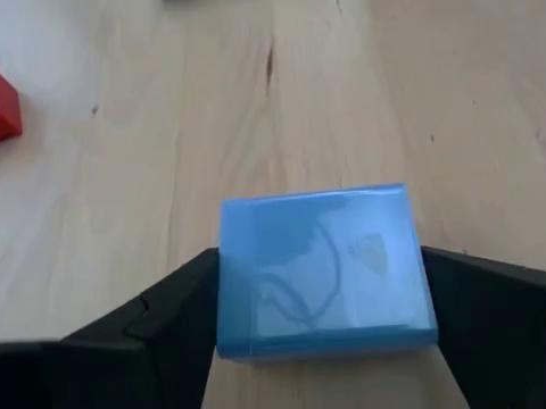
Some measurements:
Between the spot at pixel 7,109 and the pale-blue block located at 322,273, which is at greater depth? spot at pixel 7,109
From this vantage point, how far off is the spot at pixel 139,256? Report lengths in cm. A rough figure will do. 14
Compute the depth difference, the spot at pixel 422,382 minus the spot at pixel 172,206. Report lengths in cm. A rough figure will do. -4
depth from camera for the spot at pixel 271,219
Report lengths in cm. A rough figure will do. 11
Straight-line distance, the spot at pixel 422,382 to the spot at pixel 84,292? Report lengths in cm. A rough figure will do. 12
